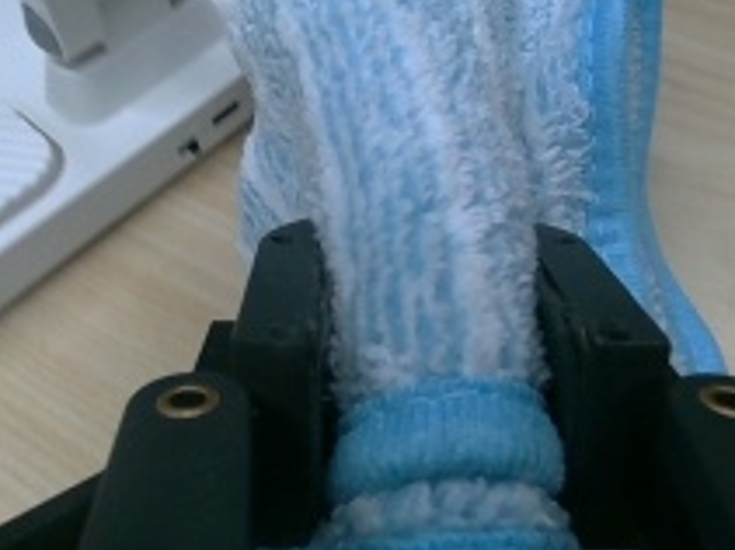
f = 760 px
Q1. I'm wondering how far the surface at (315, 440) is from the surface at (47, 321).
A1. 111 mm

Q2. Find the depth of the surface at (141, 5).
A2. 168 mm

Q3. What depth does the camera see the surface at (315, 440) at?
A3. 76 mm

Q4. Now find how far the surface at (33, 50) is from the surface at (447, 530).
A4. 176 mm

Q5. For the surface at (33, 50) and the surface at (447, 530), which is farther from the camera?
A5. The surface at (33, 50)

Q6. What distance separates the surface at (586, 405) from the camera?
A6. 76 mm

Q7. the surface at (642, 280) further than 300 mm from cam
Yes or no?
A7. No

